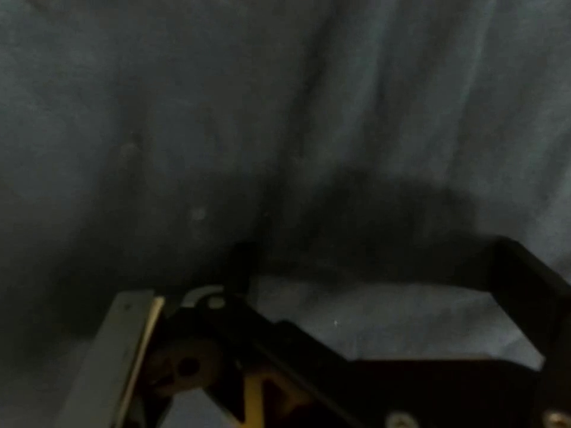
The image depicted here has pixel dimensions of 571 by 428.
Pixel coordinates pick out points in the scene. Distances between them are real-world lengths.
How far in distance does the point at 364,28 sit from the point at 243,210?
0.069 metres

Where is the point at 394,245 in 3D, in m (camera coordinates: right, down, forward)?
(0.038, 0.011, 0.151)

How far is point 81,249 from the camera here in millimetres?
149

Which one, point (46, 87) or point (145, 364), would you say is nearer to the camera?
point (145, 364)

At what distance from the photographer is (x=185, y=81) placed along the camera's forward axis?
13.6 cm

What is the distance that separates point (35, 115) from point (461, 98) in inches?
5.28

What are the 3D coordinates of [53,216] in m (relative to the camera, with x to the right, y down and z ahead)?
(-0.076, 0.001, 0.146)

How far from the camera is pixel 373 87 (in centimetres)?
13.9

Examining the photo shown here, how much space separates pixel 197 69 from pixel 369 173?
64 millimetres

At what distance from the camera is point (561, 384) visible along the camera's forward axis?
3.00 inches

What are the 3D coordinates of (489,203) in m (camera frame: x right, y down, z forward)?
(0.070, -0.004, 0.147)

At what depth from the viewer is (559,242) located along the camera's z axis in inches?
5.97

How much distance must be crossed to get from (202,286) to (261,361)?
0.068 m

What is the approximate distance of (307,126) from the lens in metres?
0.142

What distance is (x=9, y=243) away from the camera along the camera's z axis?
146 mm

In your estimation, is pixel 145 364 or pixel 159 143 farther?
pixel 159 143

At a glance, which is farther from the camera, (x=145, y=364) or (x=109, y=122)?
(x=109, y=122)

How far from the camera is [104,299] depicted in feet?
0.503

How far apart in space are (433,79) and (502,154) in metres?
0.035

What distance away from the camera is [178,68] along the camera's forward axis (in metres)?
0.135

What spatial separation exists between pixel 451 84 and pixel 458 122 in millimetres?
12
